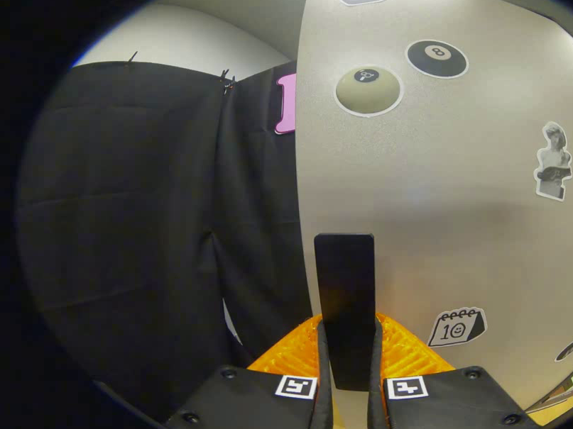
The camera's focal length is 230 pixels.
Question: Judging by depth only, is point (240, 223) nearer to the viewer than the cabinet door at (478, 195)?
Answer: No

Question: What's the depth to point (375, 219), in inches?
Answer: About 5.3 in

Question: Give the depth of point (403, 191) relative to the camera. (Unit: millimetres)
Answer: About 126 mm

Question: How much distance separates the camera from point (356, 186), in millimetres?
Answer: About 140 mm

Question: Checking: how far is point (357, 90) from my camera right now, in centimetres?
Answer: About 13.5 cm

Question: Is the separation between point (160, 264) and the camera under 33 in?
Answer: Yes

